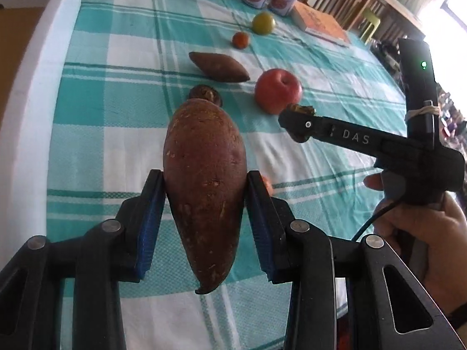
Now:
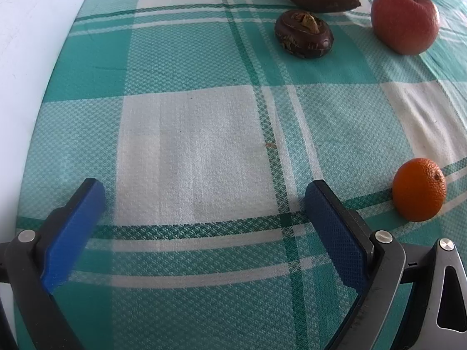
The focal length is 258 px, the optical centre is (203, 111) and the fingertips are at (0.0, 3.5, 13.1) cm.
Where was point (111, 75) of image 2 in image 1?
[95, 112]
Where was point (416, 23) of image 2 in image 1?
[280, 98]
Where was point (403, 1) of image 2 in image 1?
[275, 83]
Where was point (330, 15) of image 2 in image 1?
[228, 84]
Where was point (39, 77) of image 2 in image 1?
[50, 106]
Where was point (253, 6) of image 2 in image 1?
[178, 74]
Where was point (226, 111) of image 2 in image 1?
[157, 141]
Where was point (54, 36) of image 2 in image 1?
[56, 78]
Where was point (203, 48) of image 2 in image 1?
[147, 102]
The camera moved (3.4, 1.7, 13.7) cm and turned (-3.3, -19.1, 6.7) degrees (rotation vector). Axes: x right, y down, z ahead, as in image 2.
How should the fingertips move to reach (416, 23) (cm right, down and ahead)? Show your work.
In image 1: (280, 98)
Lens distortion: too large to triangulate
Depth by eye ≈ 14.1 cm
Right of the camera ≈ 16.7 cm
Down from the camera ≈ -6.9 cm
Offset = (right, down, depth) - fingertips = (16.7, -6.9, 14.1) - (0.0, 3.5, 13.1) = (16.7, -10.4, 1.0) cm
Between the fingers? no
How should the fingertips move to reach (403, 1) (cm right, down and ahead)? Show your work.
In image 1: (275, 83)
Lens distortion: too large to triangulate
Depth by eye ≈ 14.4 cm
Right of the camera ≈ 16.0 cm
Down from the camera ≈ -8.7 cm
Offset = (right, down, depth) - fingertips = (16.0, -8.7, 14.4) - (0.0, 3.5, 13.1) = (16.0, -12.2, 1.3) cm
Between the fingers? no
